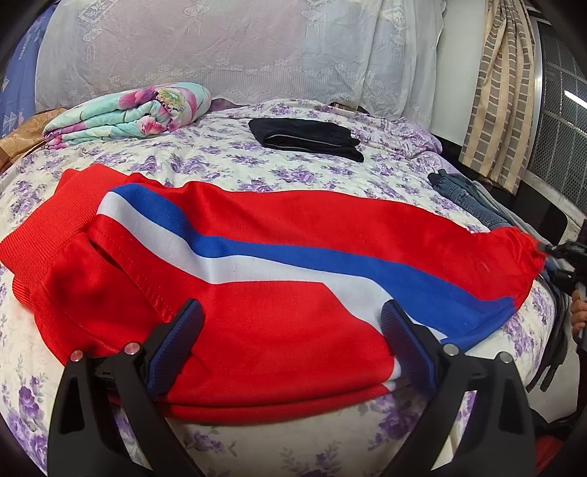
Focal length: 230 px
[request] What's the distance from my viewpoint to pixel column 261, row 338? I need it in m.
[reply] That's 0.098 m.
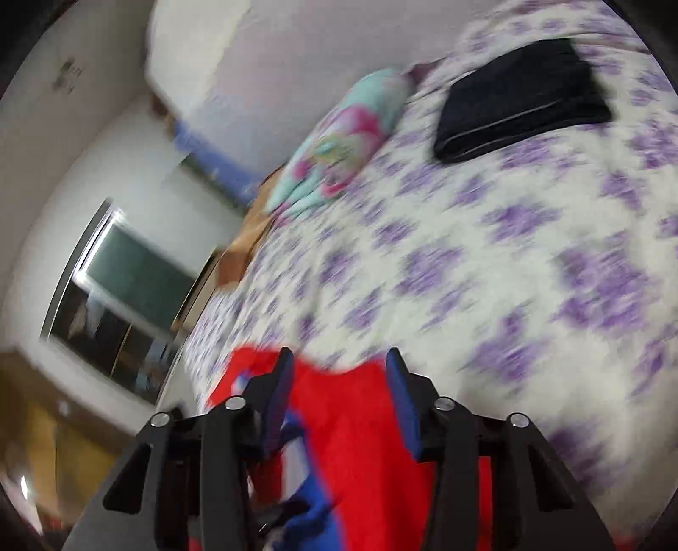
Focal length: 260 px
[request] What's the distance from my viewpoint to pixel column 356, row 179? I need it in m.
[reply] That's 0.427 m.
